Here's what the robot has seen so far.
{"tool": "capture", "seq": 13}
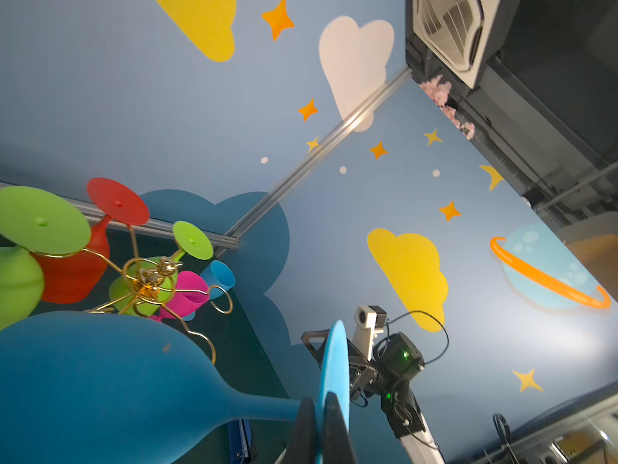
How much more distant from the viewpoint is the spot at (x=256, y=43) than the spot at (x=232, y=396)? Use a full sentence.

From the camera, the spot at (x=256, y=43) is more distant than the spot at (x=232, y=396) by 18.1 inches.

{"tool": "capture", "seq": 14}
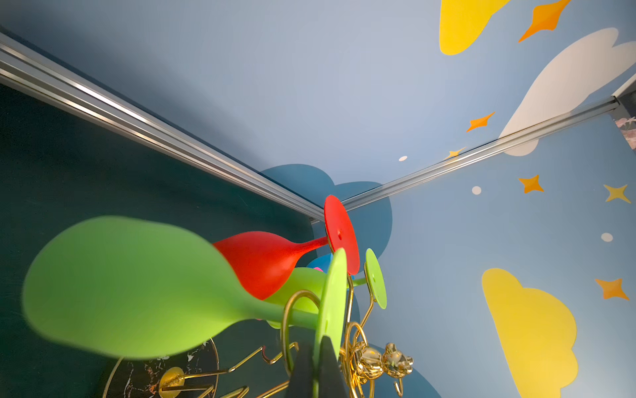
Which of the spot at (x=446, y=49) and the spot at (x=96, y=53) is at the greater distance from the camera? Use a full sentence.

Comparing how far the spot at (x=446, y=49) and the spot at (x=96, y=53) are from the camera, the farther is the spot at (x=446, y=49).

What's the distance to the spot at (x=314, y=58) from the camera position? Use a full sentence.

The distance between the camera and the spot at (x=314, y=58) comes out to 12.6 inches.

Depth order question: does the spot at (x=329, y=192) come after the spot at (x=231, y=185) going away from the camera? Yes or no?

yes

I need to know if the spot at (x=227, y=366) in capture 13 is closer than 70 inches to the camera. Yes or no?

yes

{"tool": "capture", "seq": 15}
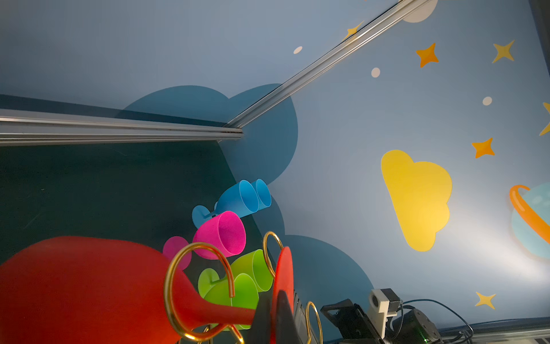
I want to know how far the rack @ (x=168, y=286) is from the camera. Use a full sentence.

The camera sees the rack @ (x=168, y=286) at a depth of 4.2 inches.

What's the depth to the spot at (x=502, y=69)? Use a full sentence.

Relative to the camera, the spot at (x=502, y=69) sits at a depth of 20.4 inches.

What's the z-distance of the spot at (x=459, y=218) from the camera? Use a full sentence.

The spot at (x=459, y=218) appears at a camera distance of 24.8 inches.

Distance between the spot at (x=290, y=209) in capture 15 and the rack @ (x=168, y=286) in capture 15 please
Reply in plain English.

Straight-line distance, the spot at (x=290, y=209) in capture 15 to the rack @ (x=168, y=286) in capture 15: 27.9 inches.

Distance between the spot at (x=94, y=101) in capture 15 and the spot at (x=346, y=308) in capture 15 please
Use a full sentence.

The actual distance between the spot at (x=94, y=101) in capture 15 and the spot at (x=346, y=308) in capture 15 is close to 24.0 inches.

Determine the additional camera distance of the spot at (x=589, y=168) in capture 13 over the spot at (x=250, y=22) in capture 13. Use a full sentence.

Relative to the spot at (x=250, y=22) in capture 13, the spot at (x=589, y=168) in capture 13 is further back by 68.2 inches.

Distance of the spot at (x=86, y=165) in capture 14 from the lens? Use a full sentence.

The spot at (x=86, y=165) in capture 14 lies at roughly 11.5 inches from the camera.

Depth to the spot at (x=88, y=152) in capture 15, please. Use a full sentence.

The spot at (x=88, y=152) in capture 15 lies at roughly 13.8 inches from the camera.

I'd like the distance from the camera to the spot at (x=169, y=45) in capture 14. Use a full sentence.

The depth of the spot at (x=169, y=45) in capture 14 is 10.5 inches.

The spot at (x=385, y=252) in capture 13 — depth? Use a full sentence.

Looking through the camera, the spot at (x=385, y=252) in capture 13 is about 33.6 inches away.

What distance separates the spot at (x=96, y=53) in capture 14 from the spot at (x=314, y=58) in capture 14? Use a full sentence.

The distance from the spot at (x=96, y=53) in capture 14 to the spot at (x=314, y=58) in capture 14 is 10.3 inches.

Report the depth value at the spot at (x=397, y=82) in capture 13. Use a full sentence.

The distance from the camera to the spot at (x=397, y=82) in capture 13 is 35.3 inches.

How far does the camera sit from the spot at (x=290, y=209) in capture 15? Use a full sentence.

The distance between the lens and the spot at (x=290, y=209) in capture 15 is 31.6 inches.

